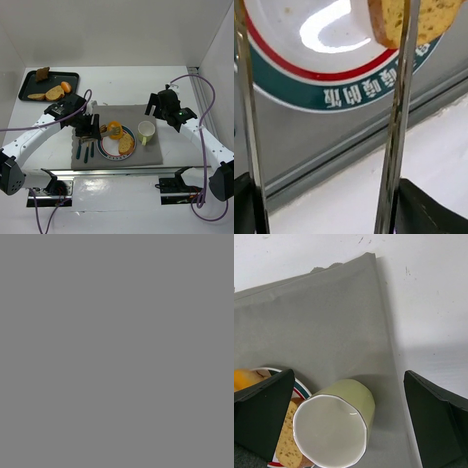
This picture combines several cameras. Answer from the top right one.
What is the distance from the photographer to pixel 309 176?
1.090 feet

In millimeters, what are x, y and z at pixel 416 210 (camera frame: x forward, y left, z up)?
(104, -19, -28)

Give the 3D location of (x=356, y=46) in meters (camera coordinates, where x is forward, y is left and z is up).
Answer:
(0.283, -0.004, 0.055)

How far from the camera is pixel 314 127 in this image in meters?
0.302

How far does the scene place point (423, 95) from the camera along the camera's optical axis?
0.358m

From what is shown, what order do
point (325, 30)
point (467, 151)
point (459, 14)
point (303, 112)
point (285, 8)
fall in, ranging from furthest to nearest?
1. point (467, 151)
2. point (459, 14)
3. point (303, 112)
4. point (325, 30)
5. point (285, 8)

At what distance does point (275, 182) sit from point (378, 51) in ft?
0.473

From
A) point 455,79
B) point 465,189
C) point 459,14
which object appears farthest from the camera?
point 465,189

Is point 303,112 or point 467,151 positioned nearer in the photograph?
point 303,112

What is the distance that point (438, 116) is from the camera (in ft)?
1.254

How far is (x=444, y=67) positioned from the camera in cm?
35.2

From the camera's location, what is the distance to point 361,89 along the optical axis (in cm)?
29.1

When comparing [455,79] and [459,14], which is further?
[455,79]

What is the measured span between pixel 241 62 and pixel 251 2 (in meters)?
0.039

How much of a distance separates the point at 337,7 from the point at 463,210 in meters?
0.371

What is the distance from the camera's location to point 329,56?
0.273 meters

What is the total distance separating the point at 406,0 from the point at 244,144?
0.528 ft

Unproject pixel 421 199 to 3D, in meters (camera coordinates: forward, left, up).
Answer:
(0.113, -0.022, -0.026)

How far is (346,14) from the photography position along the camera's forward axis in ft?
0.877

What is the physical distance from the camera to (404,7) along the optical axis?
26.0cm

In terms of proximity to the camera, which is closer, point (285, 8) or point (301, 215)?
point (285, 8)

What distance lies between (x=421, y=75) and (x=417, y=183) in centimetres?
14.5

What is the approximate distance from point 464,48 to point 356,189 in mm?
177
